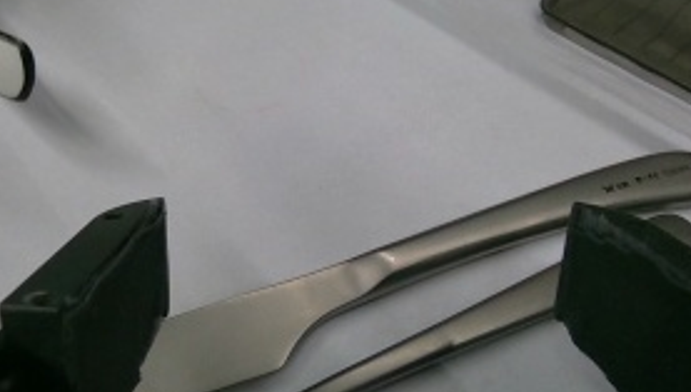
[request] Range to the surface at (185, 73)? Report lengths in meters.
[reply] About 0.186 metres.
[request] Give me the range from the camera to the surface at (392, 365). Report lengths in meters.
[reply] About 0.124 metres.
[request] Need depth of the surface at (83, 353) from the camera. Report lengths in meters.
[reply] About 0.062 metres.
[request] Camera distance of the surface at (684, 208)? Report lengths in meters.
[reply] About 0.159 metres.
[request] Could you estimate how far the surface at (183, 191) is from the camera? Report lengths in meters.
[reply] About 0.155 metres.
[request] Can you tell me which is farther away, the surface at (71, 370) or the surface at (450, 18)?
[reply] The surface at (450, 18).
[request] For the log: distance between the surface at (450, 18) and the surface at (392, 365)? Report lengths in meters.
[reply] About 0.139 metres.
